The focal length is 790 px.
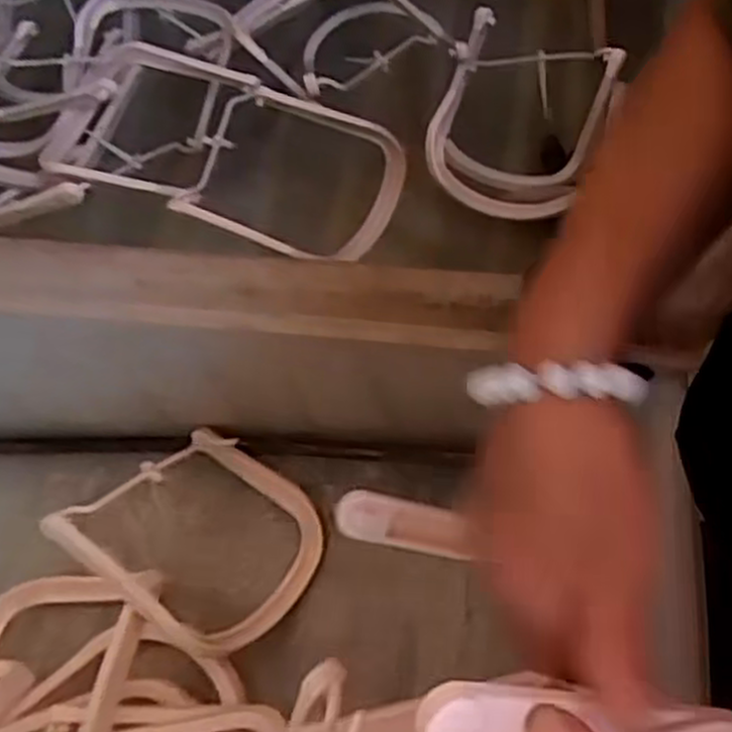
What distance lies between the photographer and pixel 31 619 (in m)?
0.816

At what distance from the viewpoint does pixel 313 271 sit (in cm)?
62.6

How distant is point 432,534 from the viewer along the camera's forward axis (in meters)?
0.423

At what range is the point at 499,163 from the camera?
0.961m

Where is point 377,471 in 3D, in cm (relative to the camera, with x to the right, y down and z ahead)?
(2.4, 9.7, 80.1)

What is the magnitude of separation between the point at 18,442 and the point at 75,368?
187 millimetres

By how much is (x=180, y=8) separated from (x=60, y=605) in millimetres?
655

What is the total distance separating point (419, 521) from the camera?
42.1 centimetres

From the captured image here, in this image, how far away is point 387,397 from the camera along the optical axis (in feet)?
2.413

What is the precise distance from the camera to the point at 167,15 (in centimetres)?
97.3

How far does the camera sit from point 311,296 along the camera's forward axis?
0.624 metres

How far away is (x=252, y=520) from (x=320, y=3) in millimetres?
583

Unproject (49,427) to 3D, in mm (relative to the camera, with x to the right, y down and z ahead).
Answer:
(-302, 55, 917)

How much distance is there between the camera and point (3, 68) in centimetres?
96.5

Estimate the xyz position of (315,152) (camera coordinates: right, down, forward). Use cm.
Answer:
(-4.3, -24.1, 89.3)
